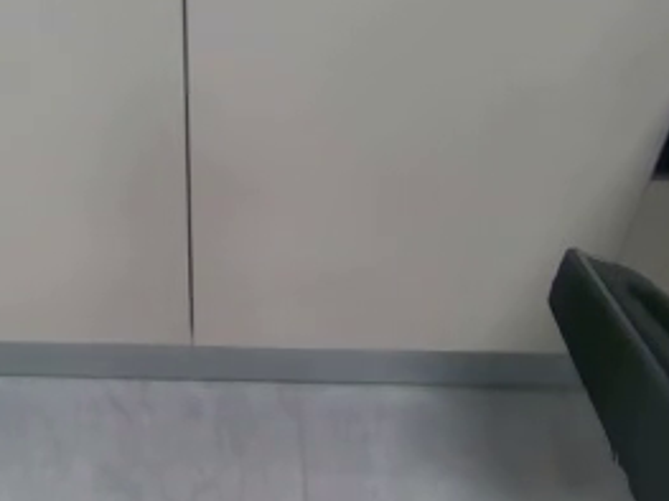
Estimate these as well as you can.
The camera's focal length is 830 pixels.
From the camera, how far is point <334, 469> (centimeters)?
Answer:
95.0cm.
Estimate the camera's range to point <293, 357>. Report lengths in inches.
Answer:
40.2in.
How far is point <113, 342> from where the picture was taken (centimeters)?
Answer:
89.8cm.
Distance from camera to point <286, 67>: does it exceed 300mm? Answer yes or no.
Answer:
Yes.
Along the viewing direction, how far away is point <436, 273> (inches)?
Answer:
34.9in.
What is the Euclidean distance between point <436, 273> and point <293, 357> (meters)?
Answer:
0.228m.
